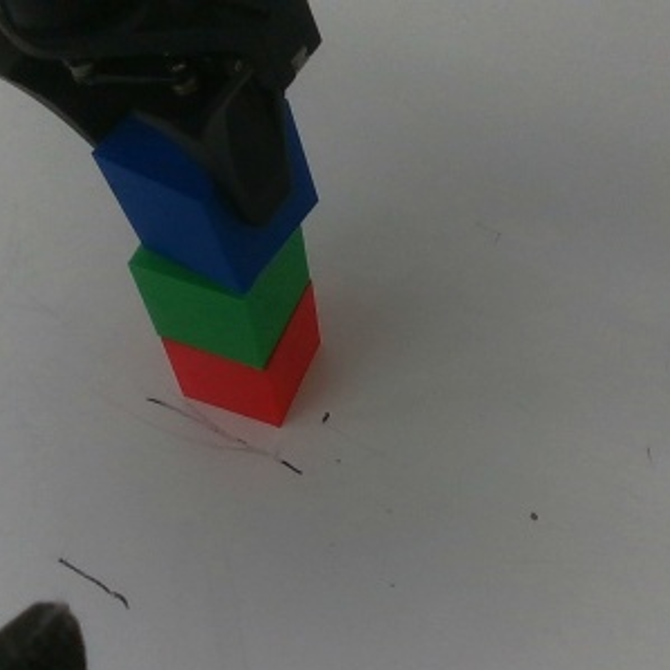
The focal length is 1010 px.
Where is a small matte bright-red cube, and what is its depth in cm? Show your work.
Position in the image: (229, 384)
Edges: (187, 395), (317, 346)
Size in the image = sqrt((317 - 187)**2 + (395 - 346)**2) = 139 px
True size ~ 6.4 cm
Depth = focal length * true size / size in the image = 1010 * 6.4 / 139 = 46.5 cm
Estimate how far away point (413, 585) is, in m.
0.422
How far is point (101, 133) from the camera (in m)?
0.332
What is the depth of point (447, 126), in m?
0.564
